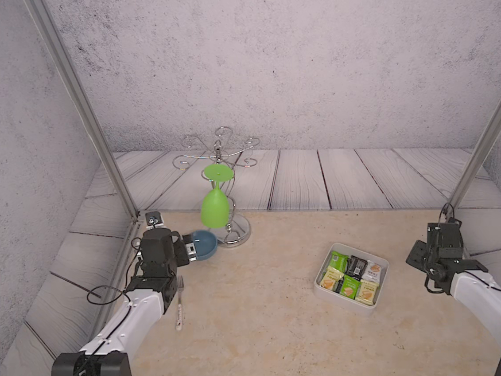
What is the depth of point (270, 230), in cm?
118.6
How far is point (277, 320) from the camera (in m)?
0.960
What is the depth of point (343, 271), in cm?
103.9
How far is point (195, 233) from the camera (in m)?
1.079
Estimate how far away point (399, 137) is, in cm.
104.8
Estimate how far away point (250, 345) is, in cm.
91.3
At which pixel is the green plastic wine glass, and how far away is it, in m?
(214, 211), 0.916 m
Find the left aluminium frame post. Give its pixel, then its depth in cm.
(97, 132), 99.9 cm
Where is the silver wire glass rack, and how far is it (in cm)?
(234, 233), 119.5 cm
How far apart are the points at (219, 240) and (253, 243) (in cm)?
11.3
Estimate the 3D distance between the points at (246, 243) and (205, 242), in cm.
13.9
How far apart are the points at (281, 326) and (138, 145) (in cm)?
71.7
